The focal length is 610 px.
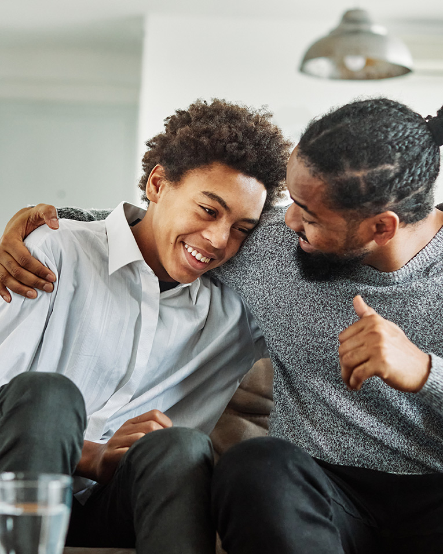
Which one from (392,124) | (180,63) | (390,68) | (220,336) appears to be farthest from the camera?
(180,63)

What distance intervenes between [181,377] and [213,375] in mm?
108

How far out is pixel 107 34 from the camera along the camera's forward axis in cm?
479

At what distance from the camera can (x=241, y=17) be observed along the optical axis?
14.7 ft

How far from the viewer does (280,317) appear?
1216 millimetres

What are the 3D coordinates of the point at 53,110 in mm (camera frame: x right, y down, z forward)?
(-1410, -1393, 5133)

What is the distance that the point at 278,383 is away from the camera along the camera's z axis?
4.17 ft

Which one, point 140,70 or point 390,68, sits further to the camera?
point 140,70

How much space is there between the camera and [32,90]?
5.12 meters

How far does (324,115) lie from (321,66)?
2.12 metres

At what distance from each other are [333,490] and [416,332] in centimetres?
32

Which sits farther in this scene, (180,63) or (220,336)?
(180,63)

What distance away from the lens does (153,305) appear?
128cm

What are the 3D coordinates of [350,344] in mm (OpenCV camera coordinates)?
(197, 103, 931)

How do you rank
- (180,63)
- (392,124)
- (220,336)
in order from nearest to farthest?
(392,124), (220,336), (180,63)

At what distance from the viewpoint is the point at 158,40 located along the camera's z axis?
4.44 meters

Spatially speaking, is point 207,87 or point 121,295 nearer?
point 121,295

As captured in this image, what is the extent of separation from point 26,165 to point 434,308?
455cm

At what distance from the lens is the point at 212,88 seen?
4465 mm

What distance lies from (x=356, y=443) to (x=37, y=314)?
0.64 metres

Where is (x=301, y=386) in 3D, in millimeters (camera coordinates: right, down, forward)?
(158, 215, 1205)

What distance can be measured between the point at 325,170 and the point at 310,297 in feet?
0.83

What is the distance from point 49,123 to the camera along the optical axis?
513 centimetres
